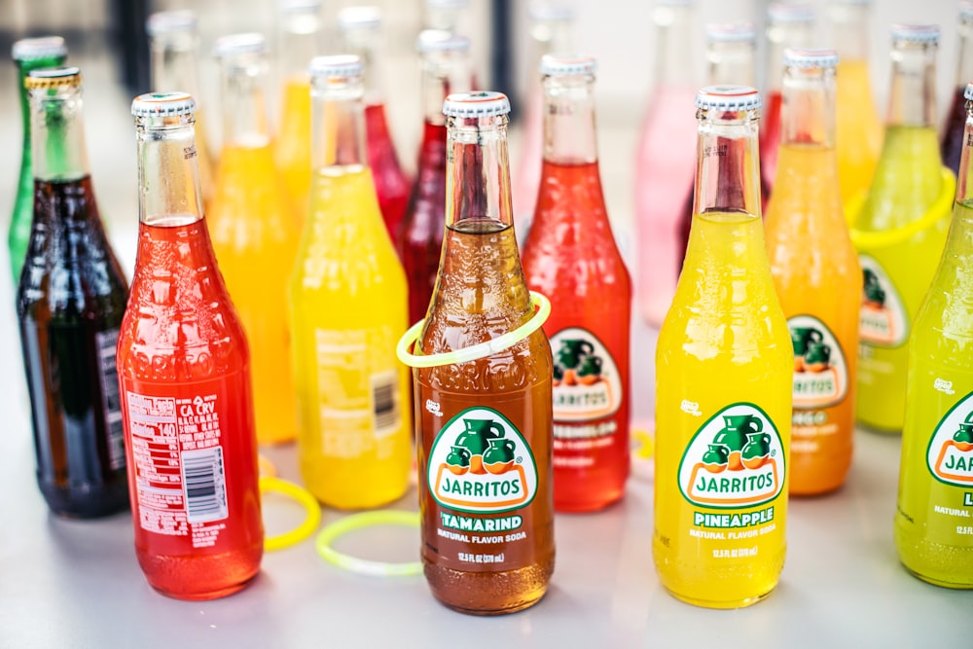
[request] What distance separates the red soda bottle at (184, 380) from the brown soda bottle at (483, 392) (inches)?
[reply] About 5.6 inches, straight-line.
[request] What distance separates the yellow soda bottle at (722, 381) from the orange soda bottle at (814, 274) (inches)?
[reply] About 5.4 inches, straight-line.
[request] What distance separates the lime green soda bottle at (898, 229) from the green soda bottle at (24, 186) (inches)?
[reply] About 19.9 inches, straight-line.
[request] What distance separates pixel (733, 139) from pixel (306, 33) (inches)?
[reply] About 15.8 inches, straight-line.
[request] What distance separates pixel (740, 408) from pixel (349, 295) (inches)?
[reply] About 9.0 inches, straight-line.
[request] quick check: the red soda bottle at (184, 380) or the lime green soda bottle at (898, 229) closer to cam?
[reply] Looks like the red soda bottle.
[request] If you measured from the camera, would the yellow soda bottle at (722, 381) or the green soda bottle at (24, 186) be closer?
[reply] The yellow soda bottle.
[request] What depth does the camera see the brown soda bottle at (483, 392) at (inches)?
[reply] It's 32.8 inches away.
